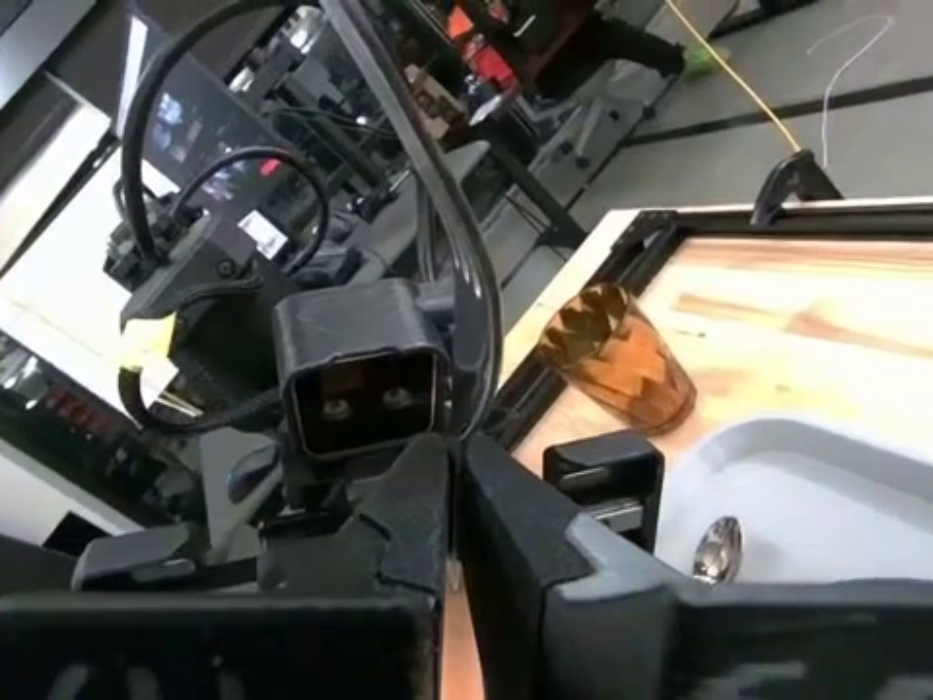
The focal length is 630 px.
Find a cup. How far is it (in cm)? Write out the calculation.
Position in the image: (603, 347)
Endpoints: (565, 305), (681, 420)
Size in the image = sqrt((681 - 565)^2 + (420 - 305)^2) = 163 px
Real size: about 13.5 cm
Distance = focal length * real size / size in the image = 630 * 13.5 / 163 = 52.2 cm
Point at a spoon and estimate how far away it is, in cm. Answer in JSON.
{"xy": [720, 551], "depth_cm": 40.2}
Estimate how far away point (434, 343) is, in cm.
18.7
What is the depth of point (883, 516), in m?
0.35
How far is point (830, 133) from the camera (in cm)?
211.2
